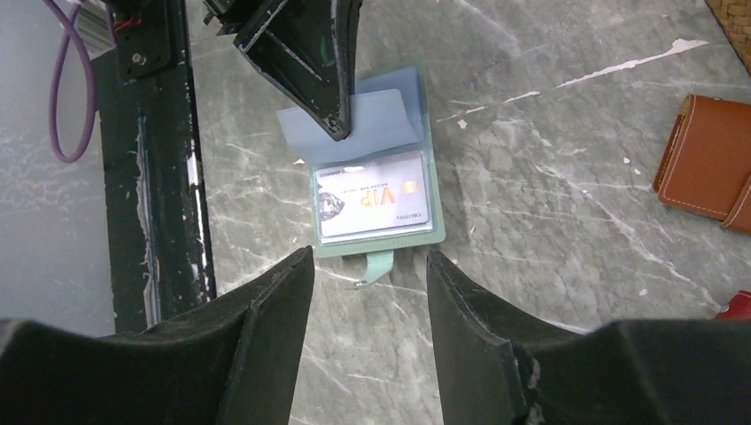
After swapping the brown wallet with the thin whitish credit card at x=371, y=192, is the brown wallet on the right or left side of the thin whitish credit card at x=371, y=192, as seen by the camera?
Left
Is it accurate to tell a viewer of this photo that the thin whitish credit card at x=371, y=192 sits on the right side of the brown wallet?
No
